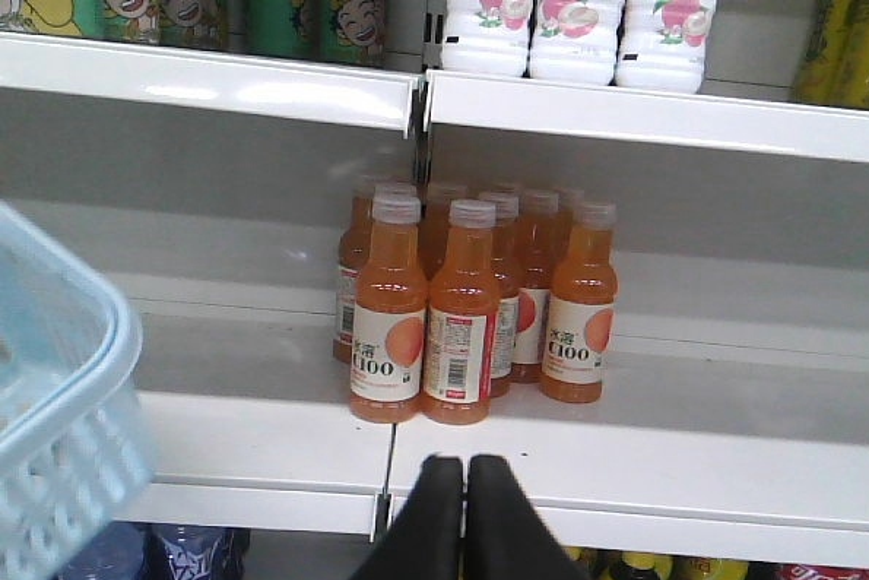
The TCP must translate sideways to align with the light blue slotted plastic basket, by 17 cm left.
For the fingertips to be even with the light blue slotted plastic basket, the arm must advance 19 cm.
